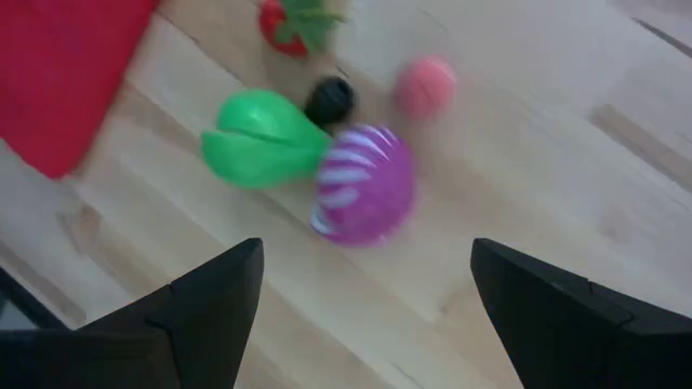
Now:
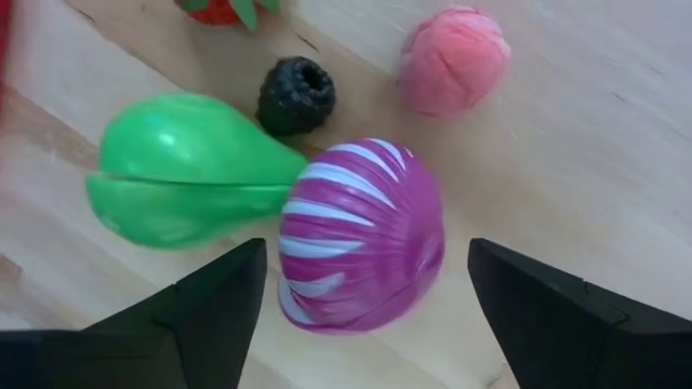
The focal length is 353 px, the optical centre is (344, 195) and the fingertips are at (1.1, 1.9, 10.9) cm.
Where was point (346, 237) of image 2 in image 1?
[358, 171]
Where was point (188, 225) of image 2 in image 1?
[259, 168]
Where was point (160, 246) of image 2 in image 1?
[239, 181]
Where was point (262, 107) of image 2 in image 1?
[309, 105]
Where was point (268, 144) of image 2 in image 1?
[312, 126]
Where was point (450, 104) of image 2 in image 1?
[422, 107]
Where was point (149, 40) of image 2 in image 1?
[237, 60]
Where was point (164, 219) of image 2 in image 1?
[247, 162]
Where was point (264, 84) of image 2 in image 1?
[313, 91]
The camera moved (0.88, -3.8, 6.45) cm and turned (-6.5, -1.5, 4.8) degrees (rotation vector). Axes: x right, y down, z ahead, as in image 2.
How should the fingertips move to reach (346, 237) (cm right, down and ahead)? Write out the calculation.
Match in image 1: (358, 171)
Lens distortion: small
Corrected for the turn = (358, 171) rotated by (6.5, 1.5, -4.8) degrees = (364, 129)
Shift in y = 129 - 237 = -108 px
Pixels from centre = 129 - 195 = -66 px
Depth = (focal length × move down - pixels from centre × move ahead) / shift = (353 × (-3.8) - (-66) × 6.45) / (-108) = (-1341.4 - (-425.7)) / (-108) = -915.7 / (-108) = 8.5 cm
Right of the camera = (x - centre x) × depth / focal length = (346 - 344) × 8.5 / 353 = 0.0 cm
Down from the camera = (y - centre y) × depth / focal length = (237 - 195) × 8.5 / 353 = 1.0 cm
From the fingertips = (right, down, depth) - fingertips = (0.0, 1.0, 8.5) - (1.1, 1.9, 10.9) = (-1.1, -0.9, -2.4) cm
Would closing now pinch that exact spot? maybe
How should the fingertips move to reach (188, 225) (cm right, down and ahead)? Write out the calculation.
Match in image 1: (259, 168)
Lens distortion: small
Corrected for the turn = (259, 168) rotated by (6.5, 1.5, -4.8) degrees = (264, 134)
Shift in y = 134 - 225 = -91 px
Pixels from centre = 134 - 195 = -61 px
Depth = (focal length × move down - pixels from centre × move ahead) / shift = (353 × (-3.8) - (-61) × 6.45) / (-91) = (-1341.4 - (-393.45)) / (-91) = -947.95 / (-91) = 10.4 cm
Right of the camera = (x - centre x) × depth / focal length = (188 - 344) × 10.4 / 353 = -4.6 cm
Down from the camera = (y - centre y) × depth / focal length = (225 - 195) × 10.4 / 353 = 0.9 cm
From the fingertips = (right, down, depth) - fingertips = (-4.6, 0.9, 10.4) - (1.1, 1.9, 10.9) = (-5.7, -1.0, -0.5) cm
Would closing now pinch that exact spot? no
